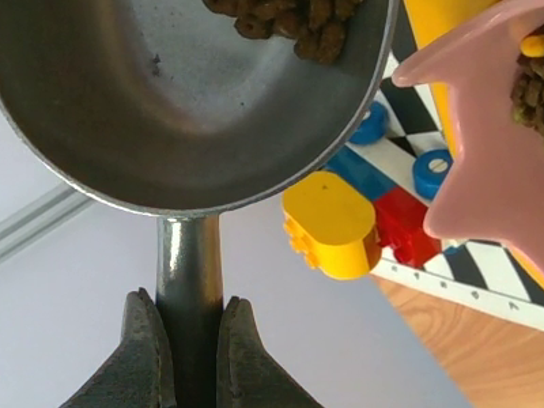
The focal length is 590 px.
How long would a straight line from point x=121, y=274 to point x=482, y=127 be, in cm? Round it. 52 centimetres
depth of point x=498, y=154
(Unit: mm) 223 millimetres
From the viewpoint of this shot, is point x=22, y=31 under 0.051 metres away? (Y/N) N
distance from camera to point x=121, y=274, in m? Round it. 0.66 metres
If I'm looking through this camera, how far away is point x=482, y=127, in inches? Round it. 9 inches
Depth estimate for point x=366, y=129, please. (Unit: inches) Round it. 14 inches
